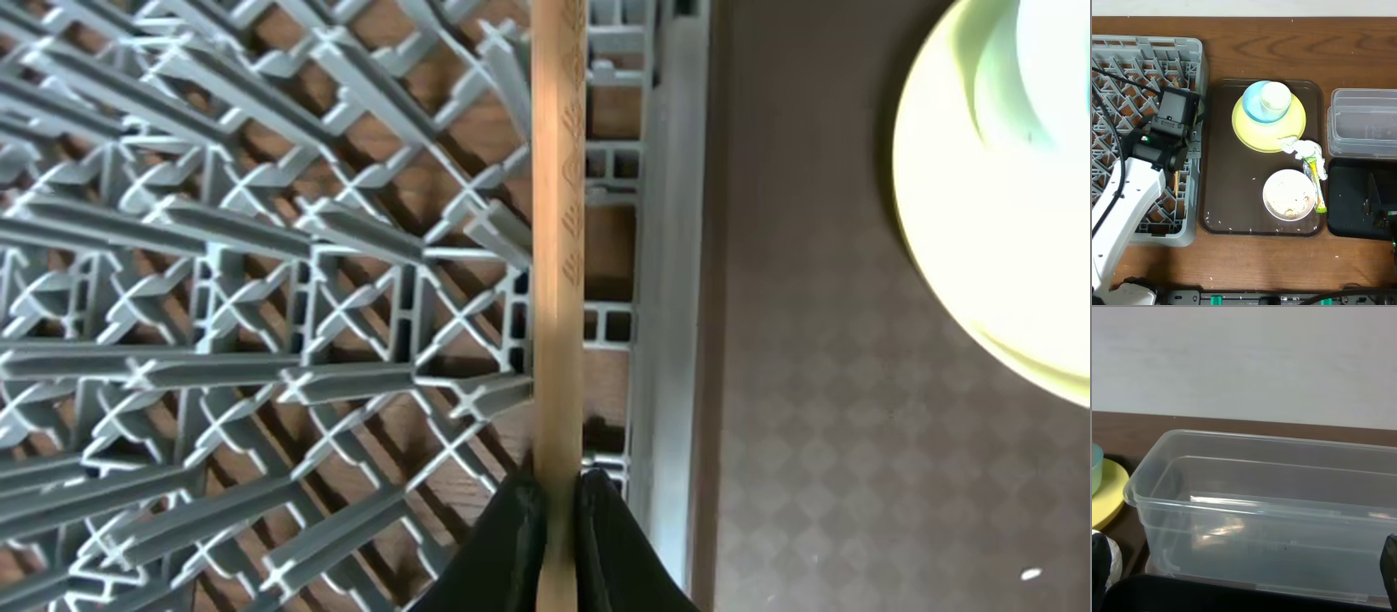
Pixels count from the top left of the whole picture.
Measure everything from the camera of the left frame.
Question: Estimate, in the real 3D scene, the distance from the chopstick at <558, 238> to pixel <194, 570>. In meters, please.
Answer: 0.272 meters

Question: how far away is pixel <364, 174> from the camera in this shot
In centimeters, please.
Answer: 24.4 centimeters

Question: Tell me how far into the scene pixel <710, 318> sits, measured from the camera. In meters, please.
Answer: 0.232 meters

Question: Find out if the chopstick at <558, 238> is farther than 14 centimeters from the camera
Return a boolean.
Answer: False

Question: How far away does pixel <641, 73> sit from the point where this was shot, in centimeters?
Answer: 23.5 centimeters

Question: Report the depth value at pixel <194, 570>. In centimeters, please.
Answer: 25.4 centimeters

